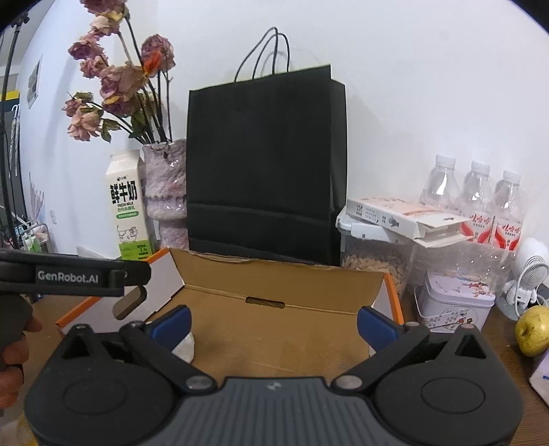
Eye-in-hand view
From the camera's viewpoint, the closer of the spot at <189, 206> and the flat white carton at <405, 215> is the flat white carton at <405, 215>.
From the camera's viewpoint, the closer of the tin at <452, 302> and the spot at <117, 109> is the tin at <452, 302>.
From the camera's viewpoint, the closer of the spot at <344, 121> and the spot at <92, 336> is the spot at <92, 336>.
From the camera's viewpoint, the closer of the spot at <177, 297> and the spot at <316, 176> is the spot at <316, 176>.
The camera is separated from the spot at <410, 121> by 32 cm.
